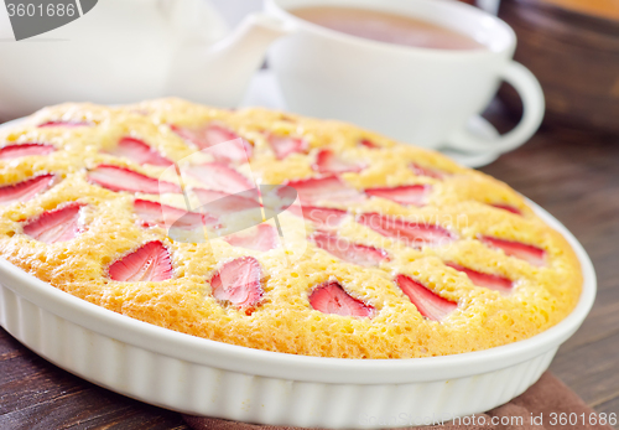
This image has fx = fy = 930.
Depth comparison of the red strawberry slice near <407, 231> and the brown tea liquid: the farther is the brown tea liquid.
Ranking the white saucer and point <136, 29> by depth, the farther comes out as the white saucer.
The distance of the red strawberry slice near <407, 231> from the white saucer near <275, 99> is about 0.146 m.
